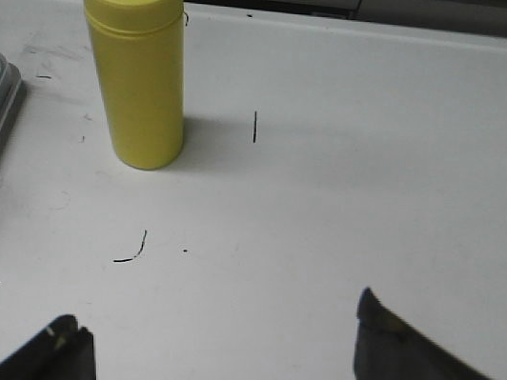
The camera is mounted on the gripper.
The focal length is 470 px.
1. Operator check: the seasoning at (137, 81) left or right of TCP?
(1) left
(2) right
(1) left
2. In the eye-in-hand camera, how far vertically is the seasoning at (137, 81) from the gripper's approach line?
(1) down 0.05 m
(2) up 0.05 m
(2) up 0.05 m
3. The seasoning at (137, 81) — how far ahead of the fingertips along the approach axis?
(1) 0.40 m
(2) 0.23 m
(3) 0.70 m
(2) 0.23 m
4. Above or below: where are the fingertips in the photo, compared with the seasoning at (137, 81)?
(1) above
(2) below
(2) below
